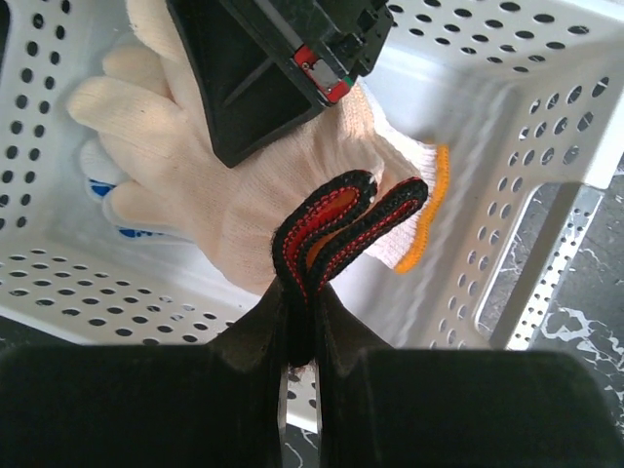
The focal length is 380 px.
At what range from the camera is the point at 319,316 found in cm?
10.1

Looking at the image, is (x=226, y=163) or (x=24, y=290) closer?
(x=226, y=163)

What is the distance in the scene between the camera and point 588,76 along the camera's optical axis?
0.165 metres

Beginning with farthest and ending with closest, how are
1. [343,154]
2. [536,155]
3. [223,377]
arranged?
[536,155]
[343,154]
[223,377]

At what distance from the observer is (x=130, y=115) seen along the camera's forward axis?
0.655 feet

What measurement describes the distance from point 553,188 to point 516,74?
0.074 m

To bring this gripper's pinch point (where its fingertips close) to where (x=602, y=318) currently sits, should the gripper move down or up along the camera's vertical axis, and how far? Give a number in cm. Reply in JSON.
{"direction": "down", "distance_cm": 3.3}

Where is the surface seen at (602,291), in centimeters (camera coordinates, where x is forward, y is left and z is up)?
(23.9, -18.8, -3.4)

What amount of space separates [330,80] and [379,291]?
16.0 cm

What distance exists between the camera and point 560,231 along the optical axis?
15.5 centimetres

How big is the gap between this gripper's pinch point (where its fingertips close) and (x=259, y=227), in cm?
3.6

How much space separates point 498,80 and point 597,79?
63mm

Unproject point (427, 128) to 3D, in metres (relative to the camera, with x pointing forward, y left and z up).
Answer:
(0.227, -0.073, 0.065)

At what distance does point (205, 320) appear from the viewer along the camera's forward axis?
0.233 m

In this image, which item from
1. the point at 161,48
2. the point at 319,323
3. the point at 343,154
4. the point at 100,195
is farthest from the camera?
the point at 100,195

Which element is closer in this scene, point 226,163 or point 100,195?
point 226,163

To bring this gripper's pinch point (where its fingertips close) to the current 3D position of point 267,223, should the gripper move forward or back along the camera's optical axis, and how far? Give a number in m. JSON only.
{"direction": "forward", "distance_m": 0.018}

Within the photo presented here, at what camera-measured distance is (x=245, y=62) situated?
0.466ft

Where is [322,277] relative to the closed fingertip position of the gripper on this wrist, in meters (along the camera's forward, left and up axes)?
(-0.029, -0.006, 0.006)

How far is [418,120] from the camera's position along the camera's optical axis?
227 mm

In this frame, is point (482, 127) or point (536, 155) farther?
point (482, 127)

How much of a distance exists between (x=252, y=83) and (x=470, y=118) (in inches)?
5.62

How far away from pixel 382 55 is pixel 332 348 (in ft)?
0.650

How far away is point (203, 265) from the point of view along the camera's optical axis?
253 mm

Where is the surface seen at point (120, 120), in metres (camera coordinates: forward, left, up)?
(0.200, 0.097, 0.062)

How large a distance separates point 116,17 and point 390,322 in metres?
0.253

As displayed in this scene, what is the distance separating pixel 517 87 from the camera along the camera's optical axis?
216 millimetres
